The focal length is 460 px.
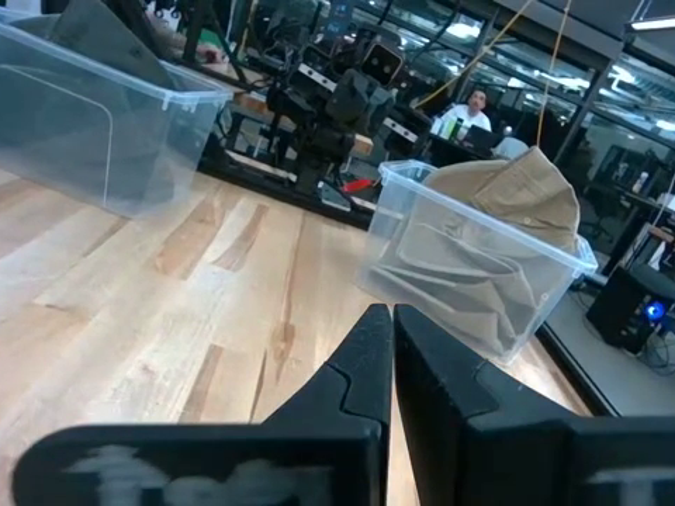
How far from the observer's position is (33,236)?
41.4 cm

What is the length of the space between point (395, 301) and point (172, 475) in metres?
0.532

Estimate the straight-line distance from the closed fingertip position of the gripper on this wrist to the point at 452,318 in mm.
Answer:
439

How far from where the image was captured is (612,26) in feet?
16.051

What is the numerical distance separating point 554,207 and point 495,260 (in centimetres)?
12.2

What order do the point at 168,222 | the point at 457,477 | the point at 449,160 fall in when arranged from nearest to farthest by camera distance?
the point at 457,477
the point at 168,222
the point at 449,160

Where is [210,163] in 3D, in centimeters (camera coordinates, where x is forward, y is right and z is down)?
(73.3, -20.1, -14.2)

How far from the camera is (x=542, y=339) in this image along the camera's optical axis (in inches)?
24.27

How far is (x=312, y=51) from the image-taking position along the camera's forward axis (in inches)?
25.29

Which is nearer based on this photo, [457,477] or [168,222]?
[457,477]

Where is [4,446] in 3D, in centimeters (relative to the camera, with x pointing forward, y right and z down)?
(24.0, -17.1, 9.9)

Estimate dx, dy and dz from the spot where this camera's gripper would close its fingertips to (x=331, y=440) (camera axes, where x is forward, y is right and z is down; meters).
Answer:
(-0.074, -0.015, -0.004)

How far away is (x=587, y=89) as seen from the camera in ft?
16.449

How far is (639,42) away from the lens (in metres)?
4.698

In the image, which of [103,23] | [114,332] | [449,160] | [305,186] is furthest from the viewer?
[449,160]

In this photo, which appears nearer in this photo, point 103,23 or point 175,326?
point 175,326

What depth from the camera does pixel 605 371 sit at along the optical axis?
2841mm

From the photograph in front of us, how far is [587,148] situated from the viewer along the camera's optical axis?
5069 mm

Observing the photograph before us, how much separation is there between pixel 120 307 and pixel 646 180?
5318 mm

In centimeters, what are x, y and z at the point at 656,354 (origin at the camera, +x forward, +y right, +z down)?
(328.1, 237.6, 75.9)

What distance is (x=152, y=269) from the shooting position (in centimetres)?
43.8

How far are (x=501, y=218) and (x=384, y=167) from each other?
166 millimetres

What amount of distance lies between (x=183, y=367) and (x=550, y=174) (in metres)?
0.443

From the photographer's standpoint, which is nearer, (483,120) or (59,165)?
(59,165)

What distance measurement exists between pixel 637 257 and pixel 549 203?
400.1cm

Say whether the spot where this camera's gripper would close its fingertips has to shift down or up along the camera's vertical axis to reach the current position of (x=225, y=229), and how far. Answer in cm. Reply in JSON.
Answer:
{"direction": "up", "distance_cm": 4.7}

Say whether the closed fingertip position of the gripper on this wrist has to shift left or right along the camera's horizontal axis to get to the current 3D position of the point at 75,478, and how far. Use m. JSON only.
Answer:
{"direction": "left", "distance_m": 0.034}
